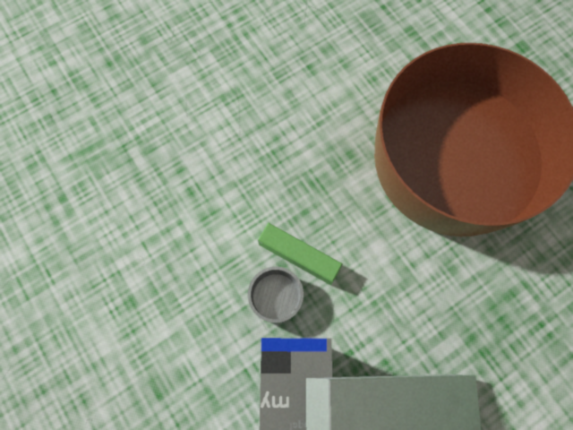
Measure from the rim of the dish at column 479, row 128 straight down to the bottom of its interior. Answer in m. 0.04
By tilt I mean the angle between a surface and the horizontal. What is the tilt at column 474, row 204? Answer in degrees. 0
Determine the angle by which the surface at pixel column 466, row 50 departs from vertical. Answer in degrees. 3
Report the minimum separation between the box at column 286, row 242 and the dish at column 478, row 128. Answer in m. 0.05
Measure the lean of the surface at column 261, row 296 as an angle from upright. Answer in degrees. 90
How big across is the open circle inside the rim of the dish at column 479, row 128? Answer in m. 0.11
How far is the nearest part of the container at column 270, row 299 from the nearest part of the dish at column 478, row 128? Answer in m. 0.08
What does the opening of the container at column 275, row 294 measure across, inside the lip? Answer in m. 0.03
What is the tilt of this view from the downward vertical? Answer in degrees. 16
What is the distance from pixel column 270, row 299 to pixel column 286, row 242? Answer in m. 0.04
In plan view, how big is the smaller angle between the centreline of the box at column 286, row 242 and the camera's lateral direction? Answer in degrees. 30
